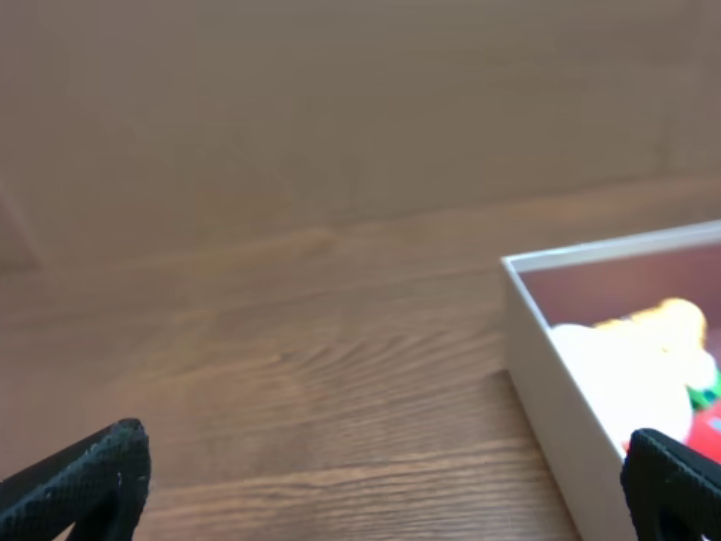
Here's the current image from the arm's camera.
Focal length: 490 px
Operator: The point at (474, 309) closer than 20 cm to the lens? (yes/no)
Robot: no
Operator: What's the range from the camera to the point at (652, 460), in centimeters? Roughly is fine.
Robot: 8 cm
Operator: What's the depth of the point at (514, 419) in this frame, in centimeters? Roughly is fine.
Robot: 31 cm
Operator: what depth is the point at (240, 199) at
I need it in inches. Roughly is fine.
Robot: 24 in
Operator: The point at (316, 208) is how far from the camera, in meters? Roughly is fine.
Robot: 0.62 m
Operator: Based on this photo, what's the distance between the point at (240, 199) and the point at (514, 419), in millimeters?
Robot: 429 mm
